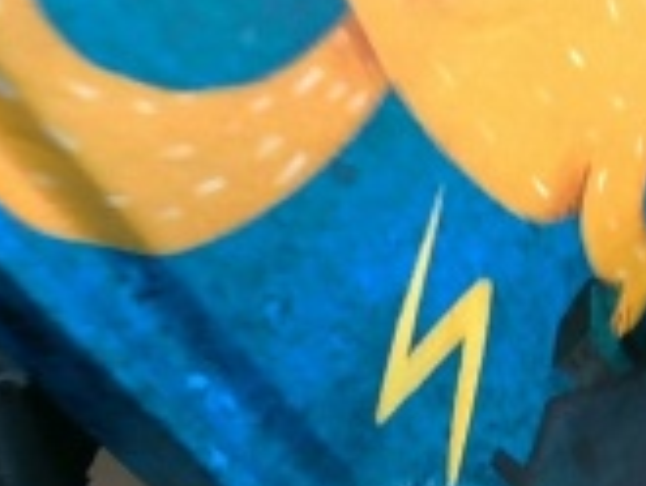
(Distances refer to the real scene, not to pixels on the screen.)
I'd like to know the distance between point (9, 456) and point (507, 311). Tell me briefly. That's roughly 2.0 inches.
Compute the norm of the vector from point (248, 291) to point (467, 158). Tell me briefly. I get 1.1 inches.
Give me the depth of point (146, 291). Tell me briefly. Roughly 2.7 inches.
How far is point (248, 291) from me, looking through this camera? Tell me briefly. I'd estimate 2.9 inches.
